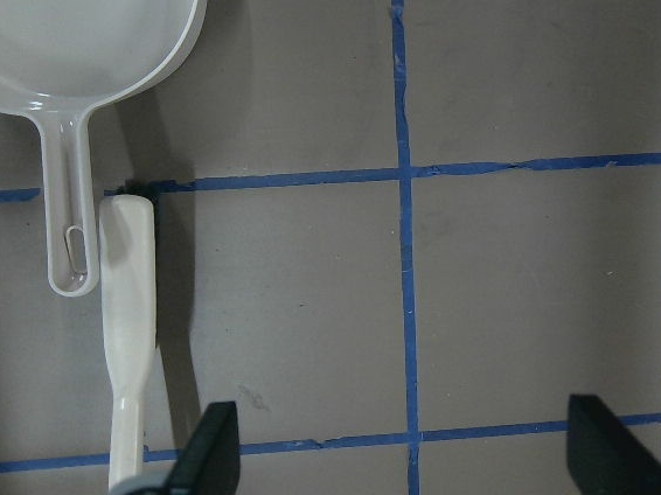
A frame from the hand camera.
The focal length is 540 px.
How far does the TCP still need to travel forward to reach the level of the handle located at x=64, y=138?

0.225 metres

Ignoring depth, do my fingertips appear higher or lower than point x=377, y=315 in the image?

lower

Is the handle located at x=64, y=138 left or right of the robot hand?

left

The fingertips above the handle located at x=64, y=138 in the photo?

no

